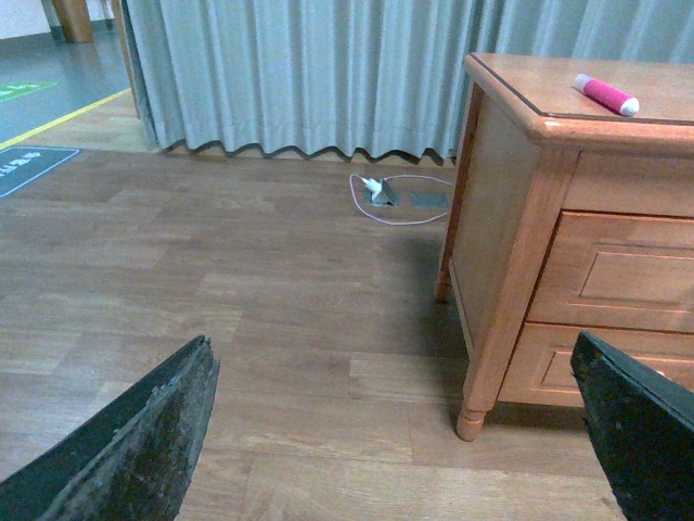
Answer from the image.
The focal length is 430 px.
(1) Pixel (613, 101) or pixel (282, 198), which one's closer?
Solution: pixel (613, 101)
(2) Judging by depth only, is pixel (42, 405) nearer to the viewer than pixel (75, 344)?
Solution: yes
(3) Could you estimate how far pixel (447, 229) is from the camera? Roughly is fine.
Solution: about 91 cm
(4) Now determine: pixel (576, 220) or pixel (362, 179), which is farther from the camera?
Solution: pixel (362, 179)
(5) What distance is there between pixel (282, 198) and pixel (362, 179)? Roughly is fine.
Solution: about 32 cm
